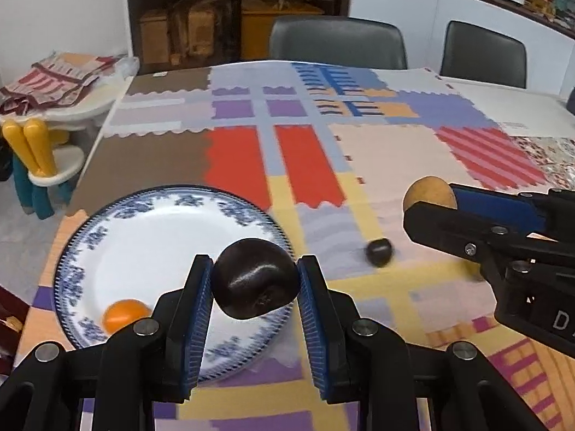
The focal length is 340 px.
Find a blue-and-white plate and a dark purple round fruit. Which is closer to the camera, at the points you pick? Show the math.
Blue-and-white plate: pixel (138, 248), depth ≈ 30.4 cm
Dark purple round fruit: pixel (253, 277), depth ≈ 10.2 cm
Depths: 10.2 < 30.4
Closer: dark purple round fruit
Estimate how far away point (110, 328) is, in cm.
21.4
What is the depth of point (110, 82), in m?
1.208
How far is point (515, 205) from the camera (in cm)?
12.3
